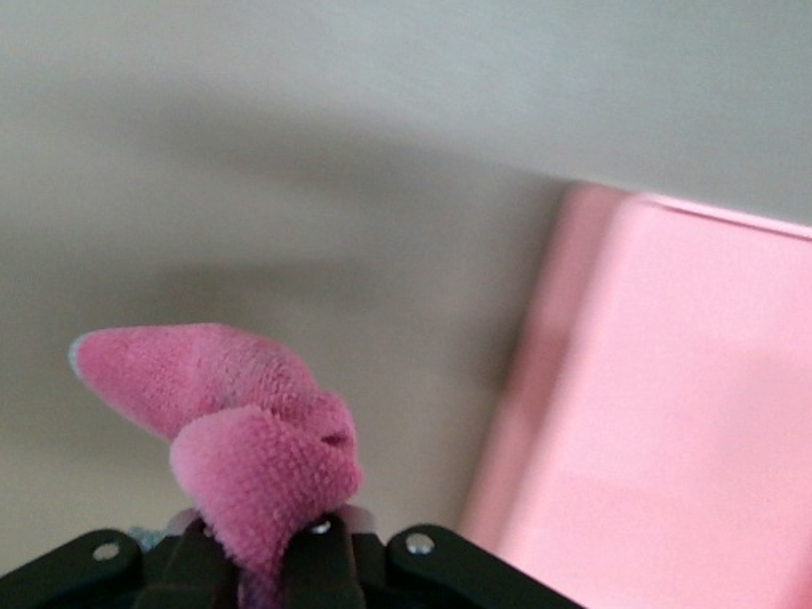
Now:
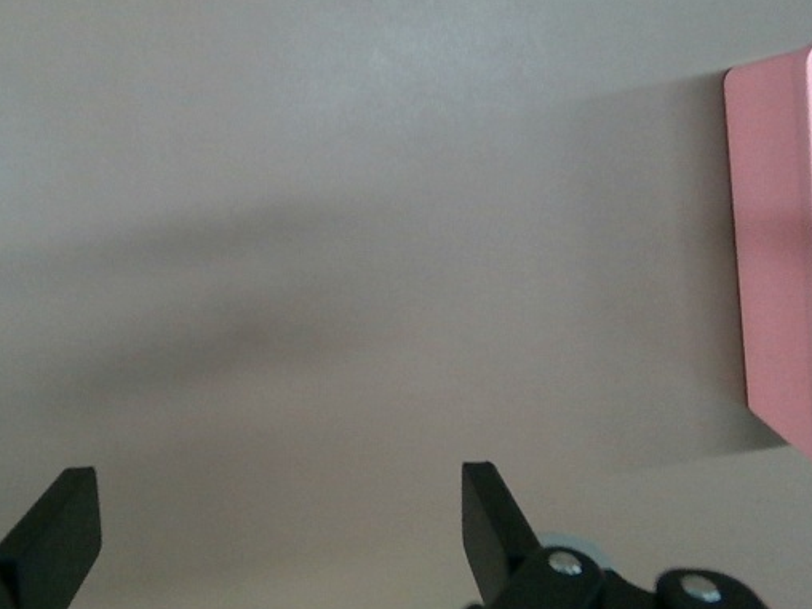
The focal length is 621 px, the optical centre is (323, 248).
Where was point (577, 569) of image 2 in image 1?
on the gripper
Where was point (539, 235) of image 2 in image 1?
[276, 290]
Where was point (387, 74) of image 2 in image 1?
[151, 7]
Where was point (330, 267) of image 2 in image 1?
[10, 222]
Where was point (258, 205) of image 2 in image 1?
out of view
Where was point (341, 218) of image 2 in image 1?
[40, 167]
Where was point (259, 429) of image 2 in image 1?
out of view
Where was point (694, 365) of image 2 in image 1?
[409, 513]
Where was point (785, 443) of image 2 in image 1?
out of view
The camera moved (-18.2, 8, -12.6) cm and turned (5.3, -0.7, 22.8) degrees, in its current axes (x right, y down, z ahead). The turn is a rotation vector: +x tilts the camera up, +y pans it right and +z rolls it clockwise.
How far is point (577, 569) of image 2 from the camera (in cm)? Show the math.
Match in image 1: it moves with the camera, so can't triangulate
Depth ≈ 10.2 cm
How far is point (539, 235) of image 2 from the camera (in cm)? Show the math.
Match in image 1: (276, 290)
Lens distortion: small
Without the rotation = (276, 290) rotated by (-5.3, 0.7, -22.8) degrees = (314, 360)
Shift in x = 314 - 539 = -225 px
Pixels from centre = 314 - 323 = -9 px
Depth = (focal length · move right - pixels from centre · move ahead) / shift = (621 · (-18.2) - (-9) · (-12.6)) / (-225) = (-11302.2 - 113.4) / (-225) = -11415.6 / (-225) = 50.7 cm
